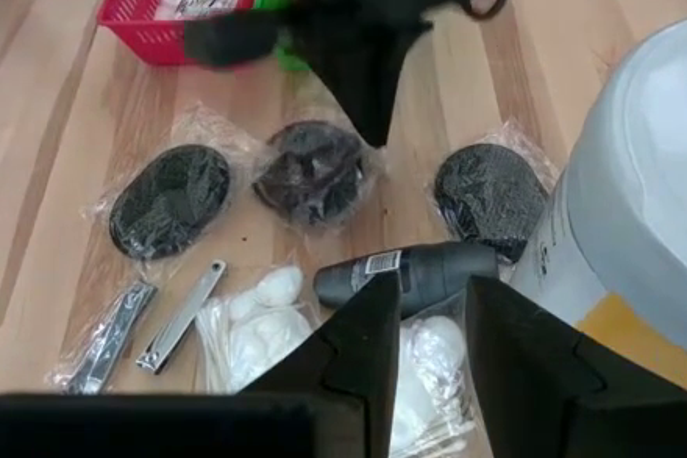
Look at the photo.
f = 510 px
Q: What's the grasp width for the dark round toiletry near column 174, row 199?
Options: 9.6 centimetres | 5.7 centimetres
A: 9.6 centimetres
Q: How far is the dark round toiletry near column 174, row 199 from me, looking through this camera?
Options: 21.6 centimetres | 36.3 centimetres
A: 36.3 centimetres
